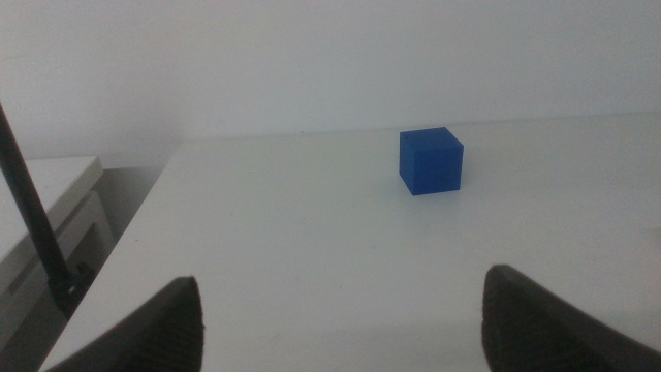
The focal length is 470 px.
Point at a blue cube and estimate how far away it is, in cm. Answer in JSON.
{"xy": [430, 148], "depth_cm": 46.1}
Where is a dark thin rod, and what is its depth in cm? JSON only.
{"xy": [14, 169], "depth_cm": 42.3}
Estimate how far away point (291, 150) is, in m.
0.595
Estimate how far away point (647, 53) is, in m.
0.583
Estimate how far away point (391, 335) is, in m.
0.319
